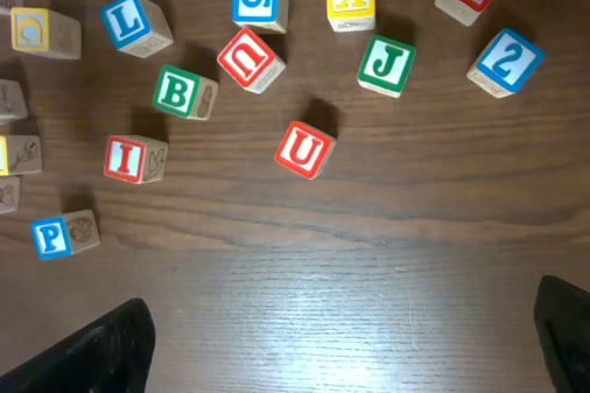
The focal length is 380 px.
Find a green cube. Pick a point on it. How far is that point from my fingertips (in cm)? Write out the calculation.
Where the fingertips would meet: pixel (330, 320), depth ≈ 9.5 cm
Green cube: pixel (390, 55), depth ≈ 23.7 cm
Ahead = object depth - fingertip depth = 23.7 - 9.5 = 14.2 cm
Right of the fingertips ≈ 3.7 cm
Down from the fingertips ≈ -11.4 cm
Straight-line distance = √(ahead² + right² + down²) = √(14.2² + 3.7² + (-11.4)²) = 18.6 cm
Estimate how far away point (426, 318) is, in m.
0.284
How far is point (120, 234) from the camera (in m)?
0.310
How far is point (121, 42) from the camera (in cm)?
26.0
